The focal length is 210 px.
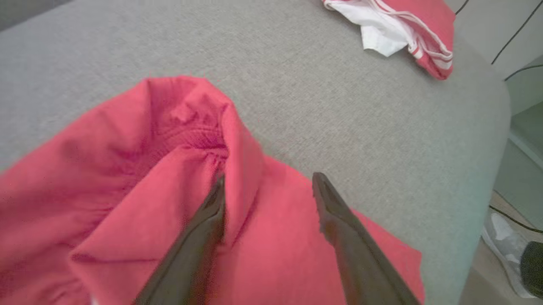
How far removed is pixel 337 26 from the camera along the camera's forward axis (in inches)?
9.35

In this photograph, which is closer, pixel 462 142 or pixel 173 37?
pixel 173 37

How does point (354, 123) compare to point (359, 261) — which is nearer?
point (359, 261)

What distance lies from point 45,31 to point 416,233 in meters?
0.369

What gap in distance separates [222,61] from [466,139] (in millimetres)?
275

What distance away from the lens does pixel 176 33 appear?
0.188 metres

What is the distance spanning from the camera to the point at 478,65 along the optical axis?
0.990 ft

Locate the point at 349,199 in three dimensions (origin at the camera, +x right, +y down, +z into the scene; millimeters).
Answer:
(61, 29, 160)

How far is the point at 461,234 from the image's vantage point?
0.613 feet

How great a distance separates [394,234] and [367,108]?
4.55 inches

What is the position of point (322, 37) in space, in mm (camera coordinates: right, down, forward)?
(55, -135, 223)

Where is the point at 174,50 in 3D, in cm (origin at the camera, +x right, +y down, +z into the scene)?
(-8.4, -9.8, 17.9)

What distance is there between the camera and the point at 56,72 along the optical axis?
15.3 cm

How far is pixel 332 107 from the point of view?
0.188 m

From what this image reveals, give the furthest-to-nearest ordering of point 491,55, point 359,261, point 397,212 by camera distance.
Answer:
point 491,55 → point 397,212 → point 359,261

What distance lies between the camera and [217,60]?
0.596 ft

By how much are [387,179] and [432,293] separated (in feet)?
0.318

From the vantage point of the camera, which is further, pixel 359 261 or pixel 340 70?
pixel 340 70

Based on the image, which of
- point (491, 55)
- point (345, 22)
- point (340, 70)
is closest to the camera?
point (340, 70)

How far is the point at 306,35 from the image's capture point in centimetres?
22.0

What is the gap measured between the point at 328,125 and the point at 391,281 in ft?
0.463

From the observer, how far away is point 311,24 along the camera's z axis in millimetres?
229

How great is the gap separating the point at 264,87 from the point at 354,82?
9.5 cm
